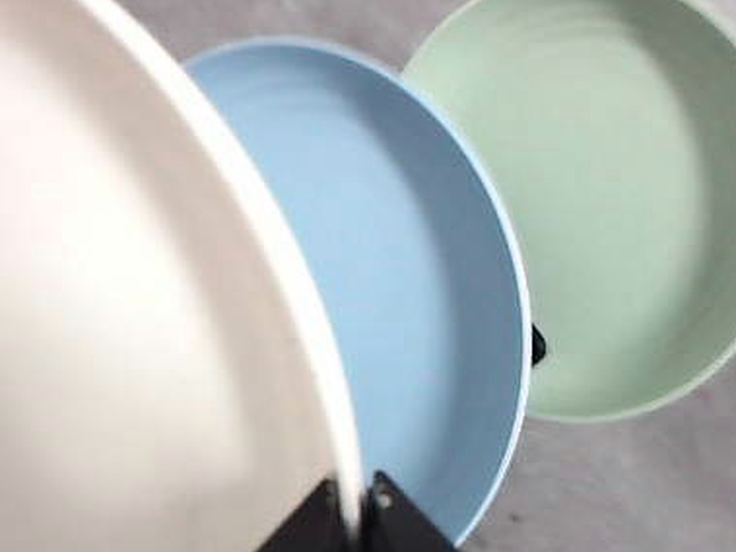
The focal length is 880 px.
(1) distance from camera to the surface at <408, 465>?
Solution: The depth is 31.3 cm.
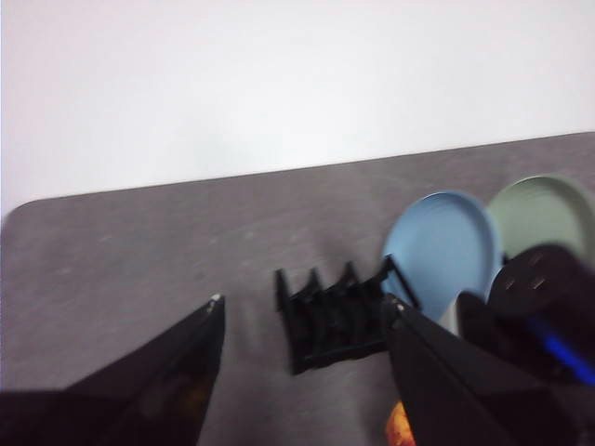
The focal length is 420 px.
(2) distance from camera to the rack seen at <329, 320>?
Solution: The depth is 60.0 cm.
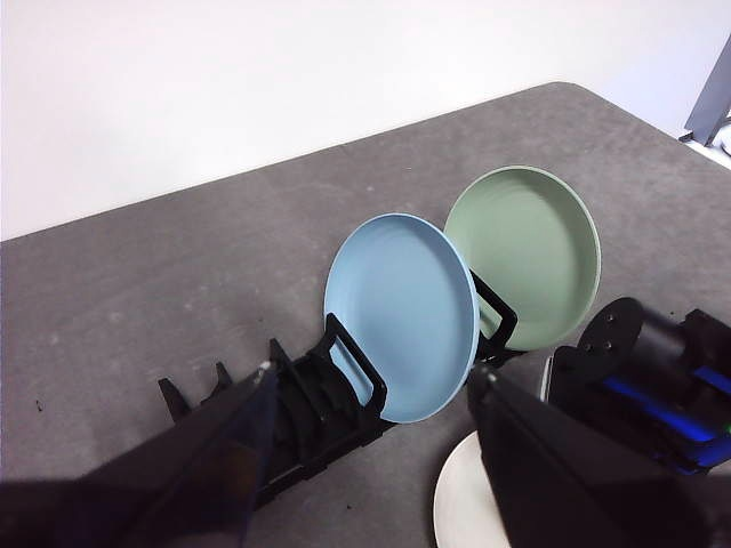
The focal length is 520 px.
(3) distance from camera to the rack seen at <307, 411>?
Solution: The depth is 52.4 cm.
